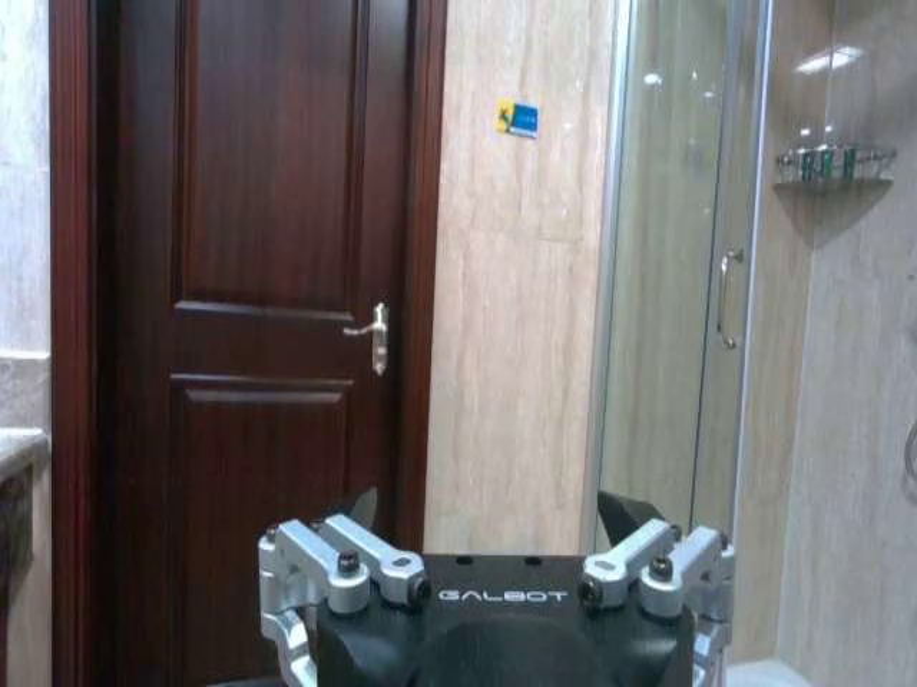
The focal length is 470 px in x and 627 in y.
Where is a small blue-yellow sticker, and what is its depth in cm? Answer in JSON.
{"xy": [517, 118], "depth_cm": 131.0}
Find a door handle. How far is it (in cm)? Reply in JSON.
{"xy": [380, 314], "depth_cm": 130.9}
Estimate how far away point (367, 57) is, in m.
1.267
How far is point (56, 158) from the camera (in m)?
0.974
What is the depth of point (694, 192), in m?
1.115
